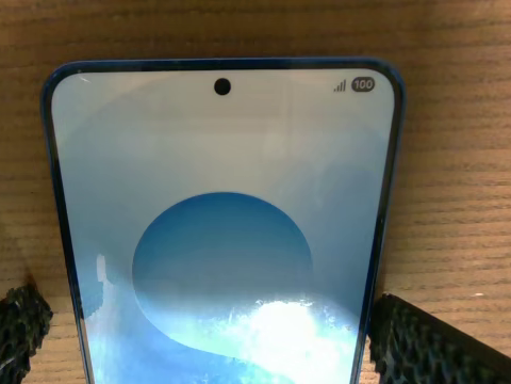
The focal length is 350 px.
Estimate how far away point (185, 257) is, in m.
0.083
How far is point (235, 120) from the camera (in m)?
0.073
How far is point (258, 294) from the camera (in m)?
0.087
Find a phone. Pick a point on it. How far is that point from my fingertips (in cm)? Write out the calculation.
Where the fingertips would meet: at (202, 314), depth ≈ 9.5 cm
Phone: at (223, 155), depth ≈ 7.5 cm
Forward = object depth − fingertip depth = 7.5 − 9.5 = -2.0 cm
Right of the fingertips ≈ 0.5 cm
Down from the fingertips ≈ -4.2 cm
Straight-line distance = √(forward² + right² + down²) = √((-2.0)² + 0.5² + (-4.2)²) = 4.7 cm
